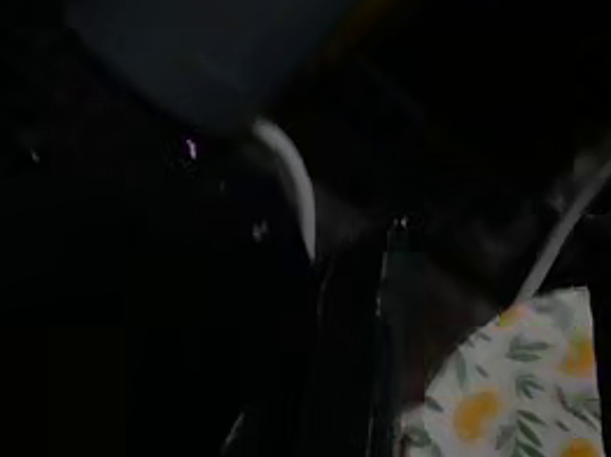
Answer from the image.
* **depth to the surface at column 47, row 171:** 32 cm
* **more remote of the surface at column 222, row 204 and the surface at column 609, row 134:** the surface at column 609, row 134
* **direct distance the surface at column 222, row 204–the surface at column 68, row 12:** 11 cm
* **camera-nearest of the surface at column 404, row 101 and the surface at column 539, row 427:** the surface at column 539, row 427
* **distance camera to the surface at column 68, row 12:** 43 cm
* **range the surface at column 539, row 427 to the surface at column 439, row 197:** 38 cm
* **Euclidean the surface at column 404, row 101–the surface at column 47, row 171:** 36 cm
* **camera depth of the surface at column 439, row 197:** 68 cm
